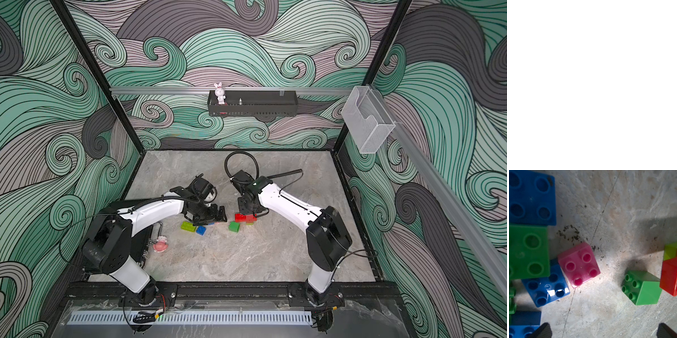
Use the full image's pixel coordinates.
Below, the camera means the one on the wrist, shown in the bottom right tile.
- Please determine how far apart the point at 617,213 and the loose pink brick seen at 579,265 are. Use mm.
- Looks like 71 mm.
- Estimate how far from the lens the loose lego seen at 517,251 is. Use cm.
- 7 cm from the camera.
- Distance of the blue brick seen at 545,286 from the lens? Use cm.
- Roughly 10 cm from the viewpoint.
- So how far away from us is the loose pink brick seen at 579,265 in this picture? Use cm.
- The depth is 11 cm.
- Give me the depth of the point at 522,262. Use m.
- It's roughly 0.07 m from the lens.
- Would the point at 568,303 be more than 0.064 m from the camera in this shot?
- Yep.
